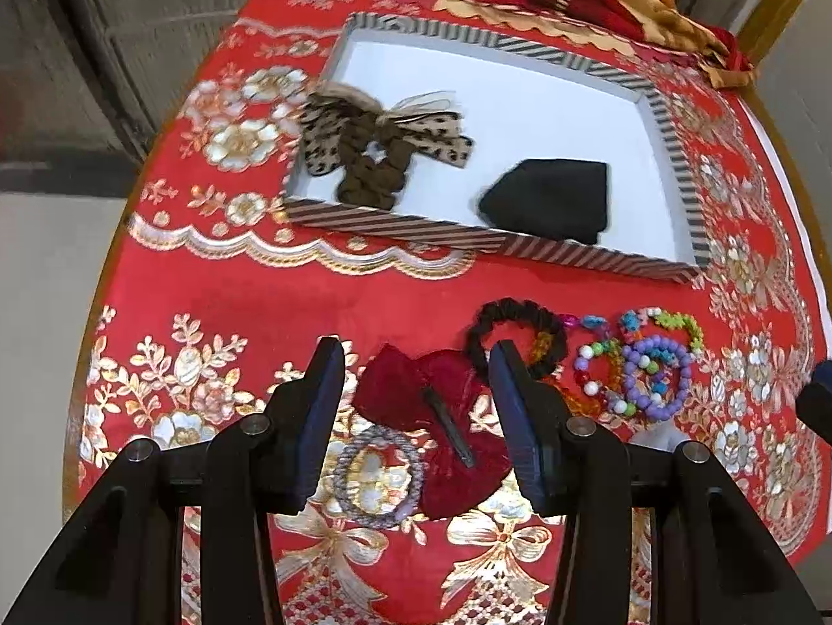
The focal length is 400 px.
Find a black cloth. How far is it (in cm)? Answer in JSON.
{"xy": [548, 198], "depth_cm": 24.4}
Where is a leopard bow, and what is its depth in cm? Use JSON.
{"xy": [428, 122], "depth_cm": 29.6}
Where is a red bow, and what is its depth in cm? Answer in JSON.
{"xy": [388, 398], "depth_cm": 22.4}
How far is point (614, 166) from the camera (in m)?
0.336
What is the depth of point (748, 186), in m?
0.368
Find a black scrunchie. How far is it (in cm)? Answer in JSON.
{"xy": [371, 183], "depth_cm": 26.8}
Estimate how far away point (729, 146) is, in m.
0.394
